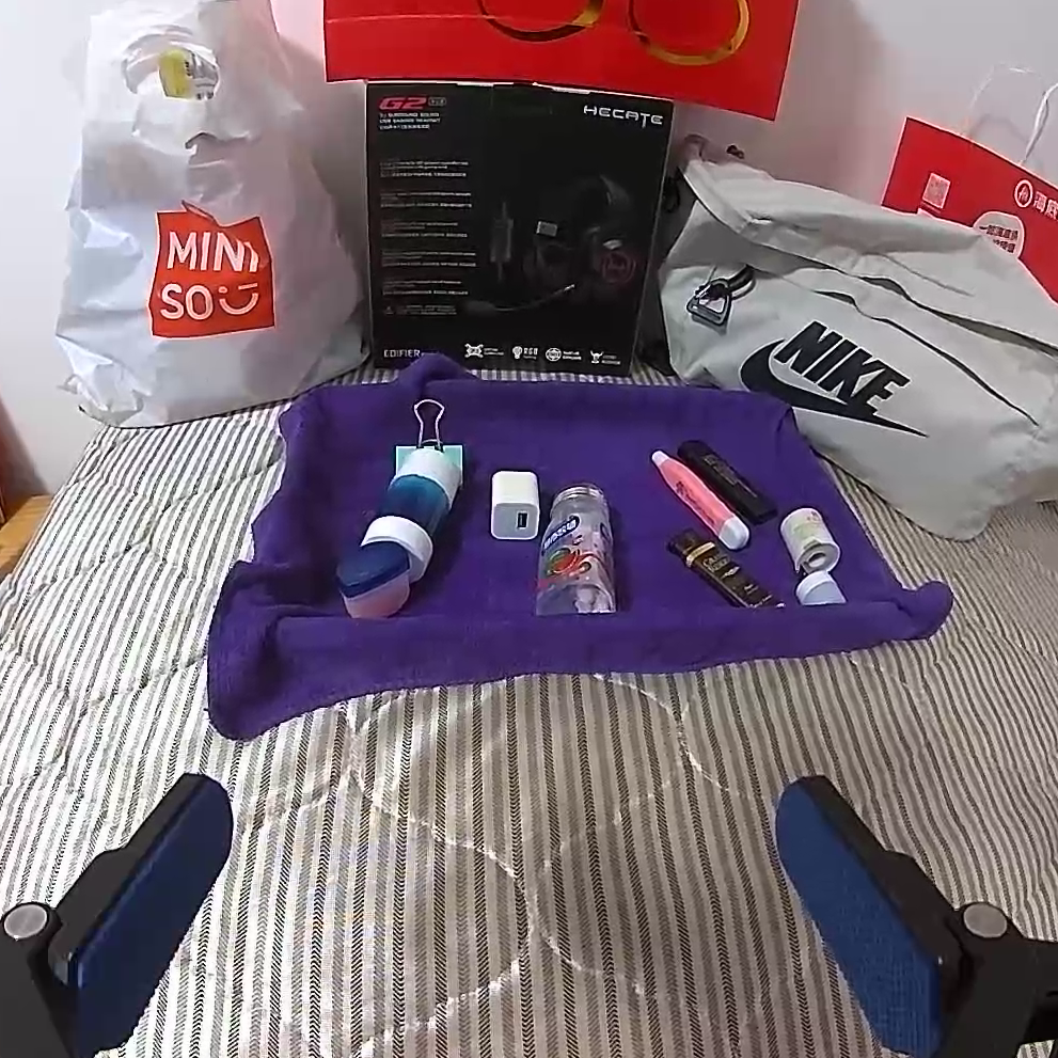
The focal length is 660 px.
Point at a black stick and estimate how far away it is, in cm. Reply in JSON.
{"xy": [725, 475], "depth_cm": 40.7}
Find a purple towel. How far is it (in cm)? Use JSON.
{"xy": [568, 649], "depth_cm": 30.2}
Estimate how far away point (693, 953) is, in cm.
22.5
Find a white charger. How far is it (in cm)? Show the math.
Position in the image: (517, 505)
Edges: (514, 541), (517, 470)
Size in the image = √((517 − 514)² + (541 − 470)²) = 71 px
Real size ≈ 4.0 cm
Depth = focal length × real size / size in the image = 660 × 4.0 / 71 = 37.2 cm
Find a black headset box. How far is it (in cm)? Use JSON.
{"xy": [515, 227], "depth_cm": 41.9}
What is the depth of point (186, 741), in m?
0.279
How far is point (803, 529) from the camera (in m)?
0.356
